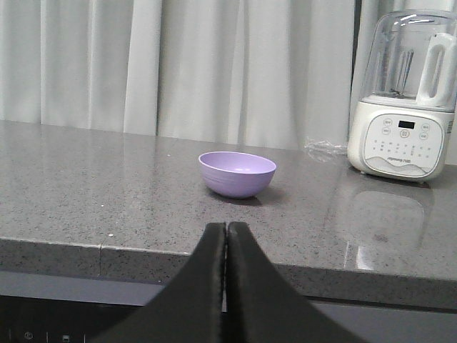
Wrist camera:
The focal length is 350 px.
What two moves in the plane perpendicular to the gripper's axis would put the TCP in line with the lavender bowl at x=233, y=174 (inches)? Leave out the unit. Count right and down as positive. (0.5, 5.7)
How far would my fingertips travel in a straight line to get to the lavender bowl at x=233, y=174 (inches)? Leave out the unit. 16.6
